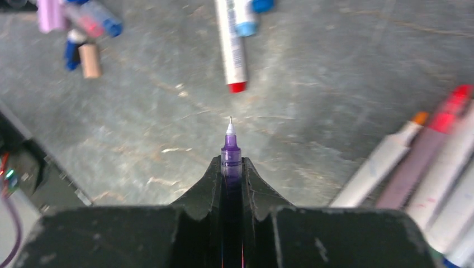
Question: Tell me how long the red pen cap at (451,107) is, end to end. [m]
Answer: ~0.027 m

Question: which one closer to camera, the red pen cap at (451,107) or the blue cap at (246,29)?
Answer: the red pen cap

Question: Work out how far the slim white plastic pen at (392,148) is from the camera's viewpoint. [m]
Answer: ~0.143 m

